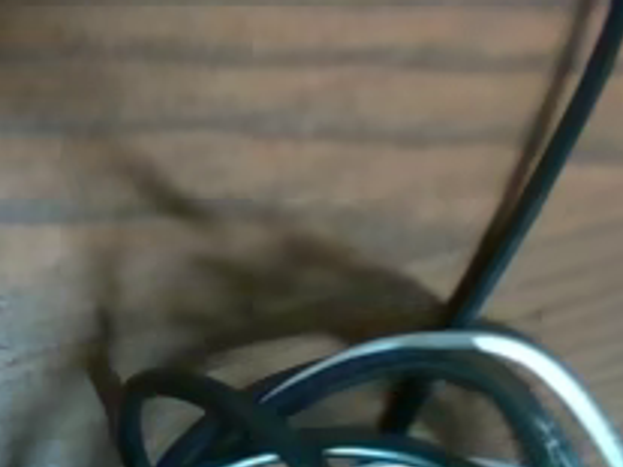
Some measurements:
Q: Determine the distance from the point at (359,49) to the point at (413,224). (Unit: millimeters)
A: Around 35 mm.
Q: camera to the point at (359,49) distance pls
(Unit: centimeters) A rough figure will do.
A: Around 19 cm.
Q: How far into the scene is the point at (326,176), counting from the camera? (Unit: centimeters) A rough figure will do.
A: Around 19 cm.
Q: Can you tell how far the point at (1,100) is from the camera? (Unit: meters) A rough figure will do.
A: Around 0.15 m.
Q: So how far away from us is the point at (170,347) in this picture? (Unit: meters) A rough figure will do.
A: Around 0.17 m.
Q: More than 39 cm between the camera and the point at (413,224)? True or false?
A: False.
